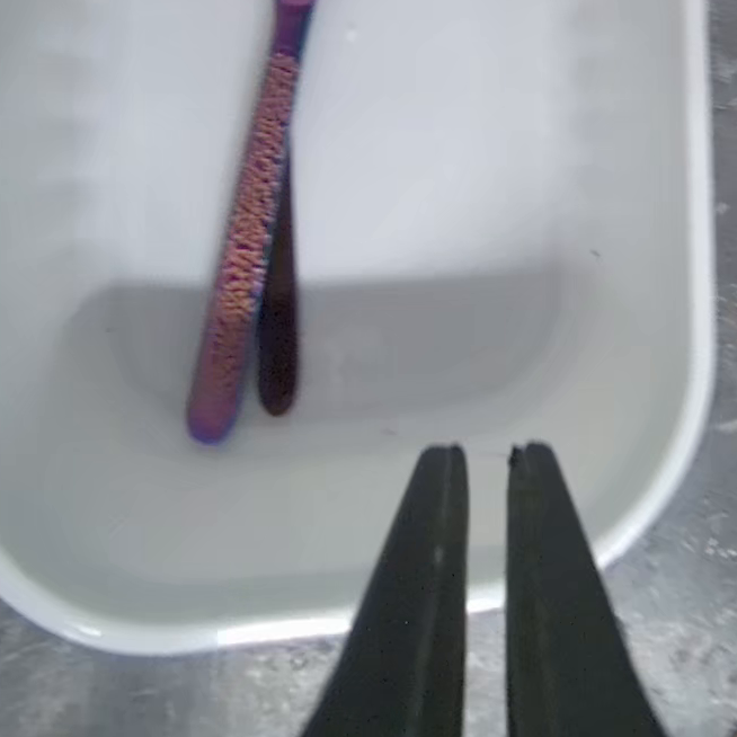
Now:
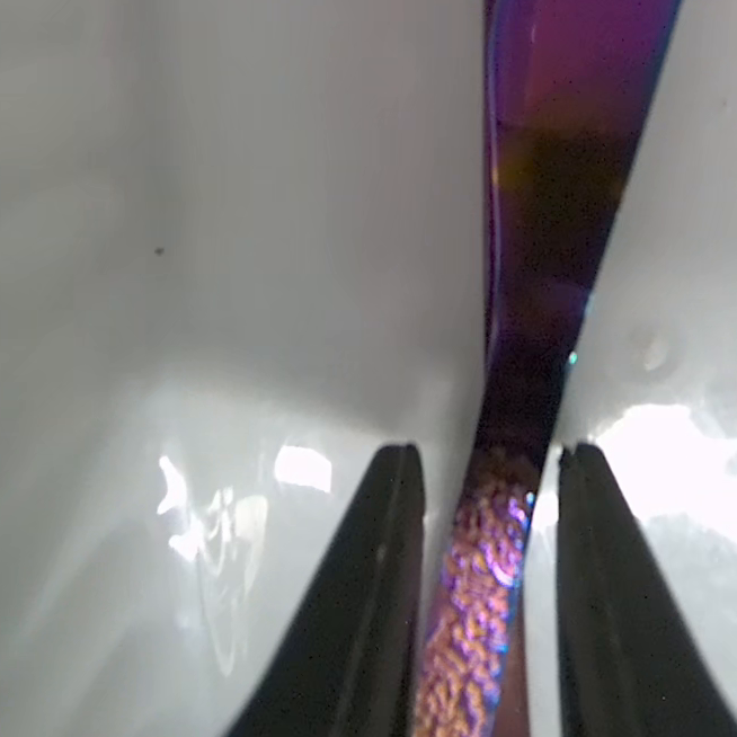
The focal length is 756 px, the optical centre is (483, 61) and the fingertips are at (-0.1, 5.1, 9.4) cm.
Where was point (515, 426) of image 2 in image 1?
[285, 45]
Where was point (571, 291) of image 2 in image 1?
out of view
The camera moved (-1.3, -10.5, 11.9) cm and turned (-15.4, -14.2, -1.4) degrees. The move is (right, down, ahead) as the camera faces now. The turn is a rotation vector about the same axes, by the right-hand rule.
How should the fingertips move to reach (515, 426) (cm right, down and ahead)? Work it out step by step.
Match in image 1: (285, 45)
Lens distortion: small
Corrected for the turn = (285, 45) rotated by (15.4, 14.2, 1.4) degrees = (477, -164)
Parallax in y = -164 - 426 = -590 px
Pixels from centre = -164 - 61 = -225 px
Depth = (focal length * move down - pixels from centre * move ahead) / parallax = (756 * (-10.5) - (-225) * 11.9) / (-590) = (-7938 - (-2677.5)) / (-590) = -5260.5 / (-590) = 8.9 cm
Right of the camera: about 0.4 cm
Down from the camera: about 4.0 cm
From the fingertips = (right, down, depth) - fingertips = (0.4, 4.0, 8.9) - (-0.1, 5.1, 9.4) = (0.5, -1.1, -0.5) cm
Is that point where the fingertips would close? maybe
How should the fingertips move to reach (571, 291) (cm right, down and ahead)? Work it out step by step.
Match in image 1: out of view, so can't triangulate
Estimated depth: about 8.8 cm
Right of the camera: about 1.0 cm
Down from the camera: about 2.5 cm
From the fingertips = (right, down, depth) - fingertips = (1.0, 2.5, 8.8) - (-0.1, 5.1, 9.4) = (1.1, -2.6, -0.6) cm
Is that point where the fingertips would close? no
